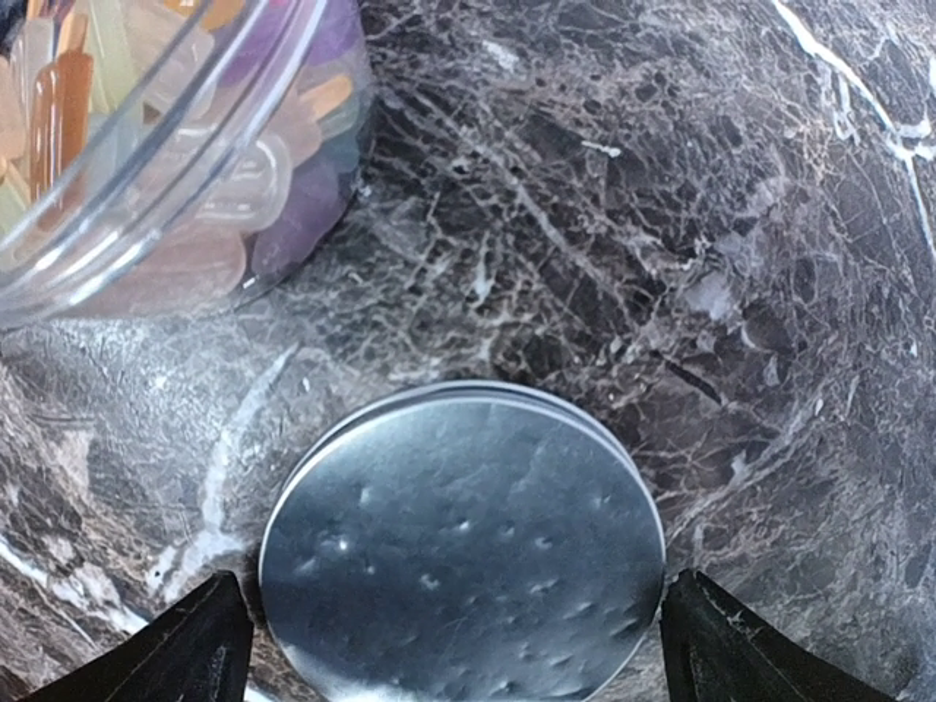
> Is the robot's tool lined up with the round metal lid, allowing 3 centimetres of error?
Yes.
